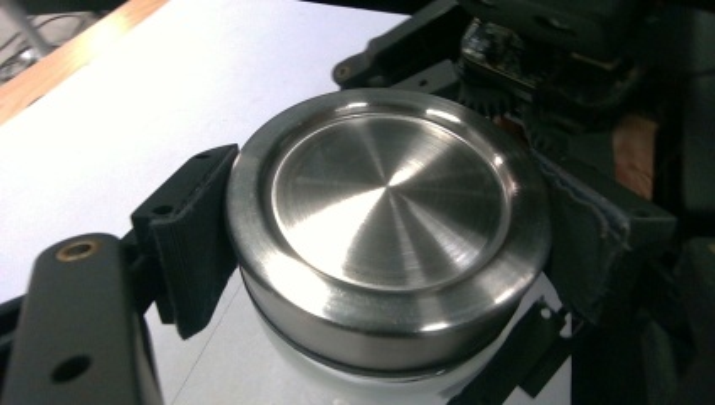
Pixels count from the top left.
Given pixel <422, 255> and pixel <191, 102>, return the one closer to the camera.

pixel <422, 255>

At what distance from the camera does pixel <422, 336> appear, in centimeters? A rough figure will do.

7

How long would a straight line from pixel <417, 66> to the lid at <388, 203> be, in centimeters? A rough figure will do.

8

Could you estimate how far the lid at <388, 203> is from the camera, in centimeters? A rough figure will do.

8

Are the camera and pixel <538, 132> separated by more than 20 cm? True or false?

False

distance from camera to pixel <34, 247>, in centimeters? A rough figure will do.

26

How much distance lies between pixel <538, 132> and pixel <422, 336>, point to point, in centimeters? A rough figure will do.

8

Now find how far pixel <34, 247> is from pixel <422, 255>. Give it in centimeters. A rough figure will do.

31

